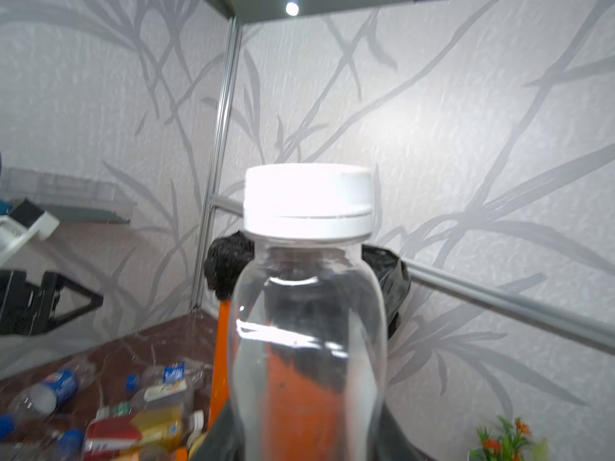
Pixel x=599, y=148 nearer to the lens than pixel x=150, y=130? (yes/no)
Answer:
Yes
Which one is more distant from the lens: pixel x=183, y=413 or pixel x=194, y=299?
Answer:
Pixel x=194, y=299
Please report the distance between the lens and pixel x=509, y=349. Write numbers in words.
Answer:
Twenty-one inches
What's the straight distance from pixel x=40, y=71 over to pixel x=49, y=189? Write numbers in words.
Answer:
Nine inches
What's the range from the camera to pixel x=40, y=71? Write numbers in words.
Answer:
Twenty-one inches
Determine the distance from pixel x=194, y=299 to pixel x=183, y=413. Write numbers in words.
Answer:
Twenty-one inches
